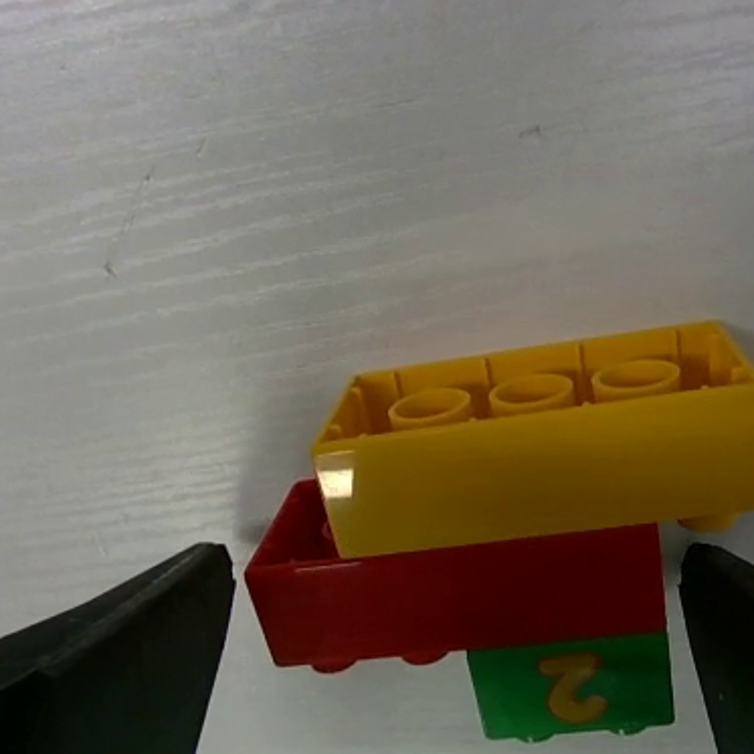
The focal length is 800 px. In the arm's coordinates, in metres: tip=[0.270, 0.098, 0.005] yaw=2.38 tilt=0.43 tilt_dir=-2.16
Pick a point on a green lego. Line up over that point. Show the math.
Green lego: pixel (542, 692)
Going straight down, the gripper lands at: (452, 562)
Offset right in the picture ≈ 0.018 m
Offset up in the picture ≈ -0.007 m
Picture right, in the arm's axes = (cos(yaw), sin(yaw)) = (cos(2.38), sin(2.38)) = (-0.724, 0.690)
Picture up, in the arm's axes = (-sin(yaw), cos(yaw)) = (-0.690, -0.724)
Move = offset right × picture right + offset up × picture up = 0.018 × (-0.724, 0.690) + (-0.007) × (-0.690, -0.724) = (-0.008, 0.017) m
New position = tip + move = (0.270, 0.098) + (-0.008, 0.017) = (0.262, 0.115) m
Distance to move = √((-0.008)² + 0.017²) = 0.019 m
Lined up already (within 0.02 m)? 0.019 < 0.02, so yes
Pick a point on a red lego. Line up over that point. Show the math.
Red lego: pixel (330, 611)
Going straight down, the gripper lands at: (452, 562)
Offset right in the picture ≈ -0.016 m
Offset up in the picture ≈ 0.007 m (as if seen from straight overhead; perspective puts the point's pixel below the landing spot)
Picture right, in the arm's axes = (cos(yaw), sin(yaw)) = (cos(2.38), sin(2.38)) = (-0.724, 0.690)
Picture up, in the arm's axes = (-sin(yaw), cos(yaw)) = (-0.690, -0.724)
Move = offset right × picture right + offset up × picture up = -0.016 × (-0.724, 0.690) + 0.007 × (-0.690, -0.724) = (0.007, -0.016) m
New position = tip + move = (0.270, 0.098) + (0.007, -0.016) = (0.277, 0.082) m
Distance to move = √(0.007² + (-0.016)²) = 0.017 m
Lined up already (within 0.02 m)? 0.017 < 0.02, so yes
